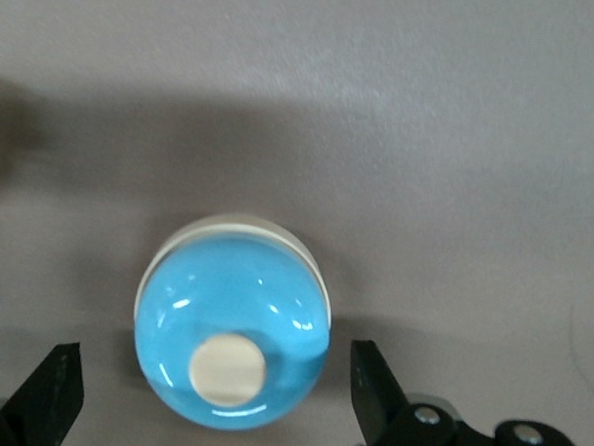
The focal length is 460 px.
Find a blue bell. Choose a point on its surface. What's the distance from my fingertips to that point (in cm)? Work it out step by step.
Where the fingertips would meet: at (215, 350), depth ~ 16.4 cm
Blue bell: at (230, 335), depth ~ 11.8 cm
Forward = object depth - fingertip depth = 11.8 - 16.4 = -4.6 cm
Right of the fingertips ~ 0.7 cm
Down from the fingertips ~ -2.1 cm
Distance = sqrt(forward**2 + right**2 + down**2) = sqrt((-4.6)**2 + 0.7**2 + (-2.1)**2) = 5.1 cm
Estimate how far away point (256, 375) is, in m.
0.118
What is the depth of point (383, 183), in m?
0.150
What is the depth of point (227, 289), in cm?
12.2
